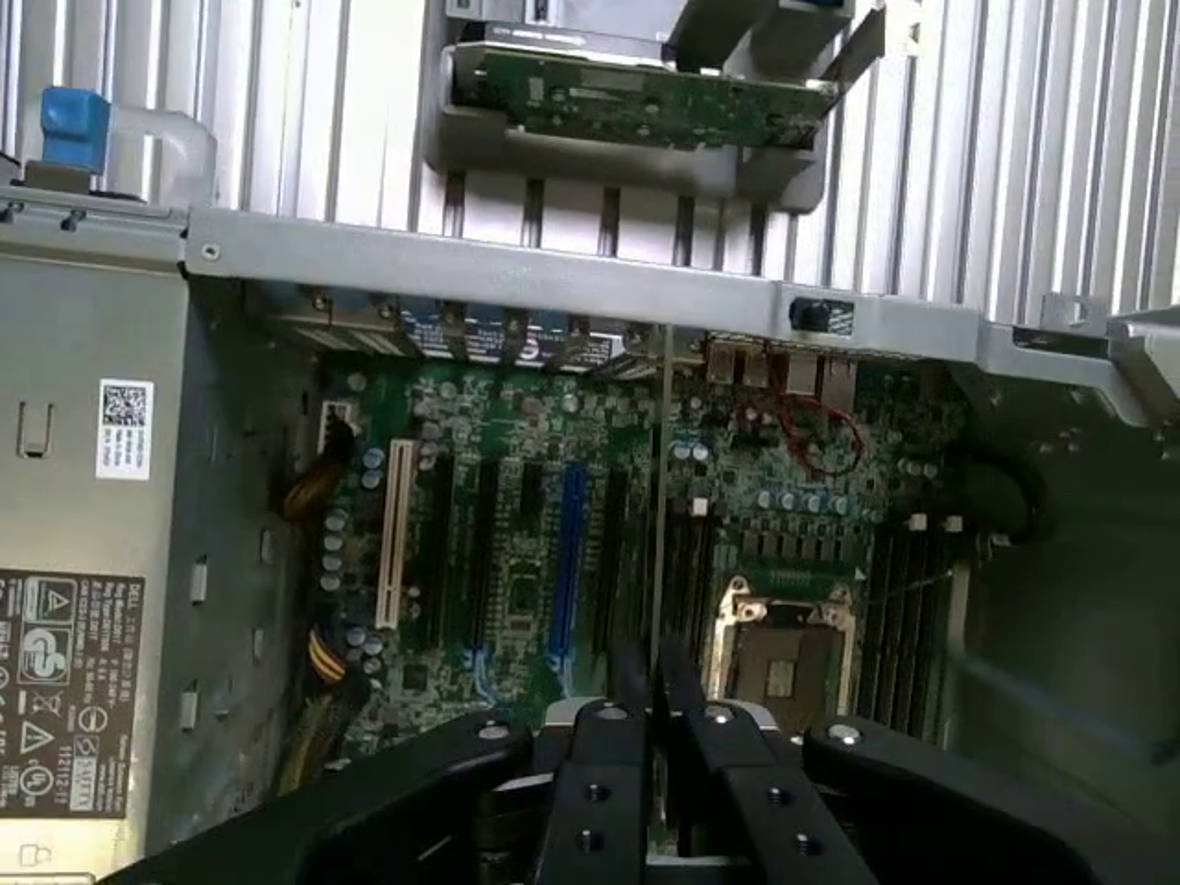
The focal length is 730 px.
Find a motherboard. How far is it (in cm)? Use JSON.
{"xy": [493, 548], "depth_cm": 34.5}
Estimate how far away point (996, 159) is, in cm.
40.4
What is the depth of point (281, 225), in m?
0.186
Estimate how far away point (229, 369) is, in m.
0.221
